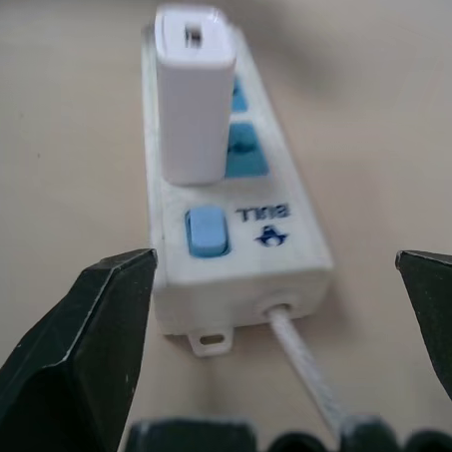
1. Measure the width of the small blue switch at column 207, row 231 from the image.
1.3 centimetres
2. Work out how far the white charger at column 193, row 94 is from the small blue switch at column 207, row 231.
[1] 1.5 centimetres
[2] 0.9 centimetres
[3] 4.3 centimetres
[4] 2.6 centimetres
3
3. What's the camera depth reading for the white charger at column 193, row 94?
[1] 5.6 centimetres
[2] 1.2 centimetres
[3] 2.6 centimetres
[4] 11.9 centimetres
4
